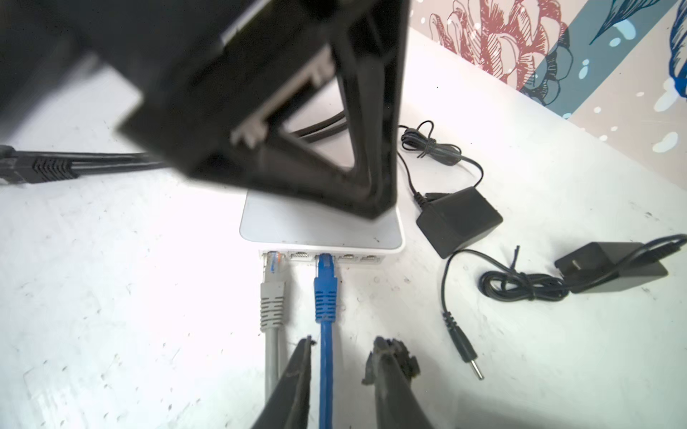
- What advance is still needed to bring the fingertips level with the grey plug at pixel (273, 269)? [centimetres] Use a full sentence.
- The along-axis distance from the fingertips to the grey plug at pixel (273, 269) works out to 4.8 centimetres.
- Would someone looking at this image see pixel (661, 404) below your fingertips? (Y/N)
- Y.
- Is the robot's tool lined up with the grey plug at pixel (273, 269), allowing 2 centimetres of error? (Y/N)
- N
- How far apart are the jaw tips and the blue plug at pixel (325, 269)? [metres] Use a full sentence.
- Measured from the fingertips, the blue plug at pixel (325, 269) is 0.050 metres away.
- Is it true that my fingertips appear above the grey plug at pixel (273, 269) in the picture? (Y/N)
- N.
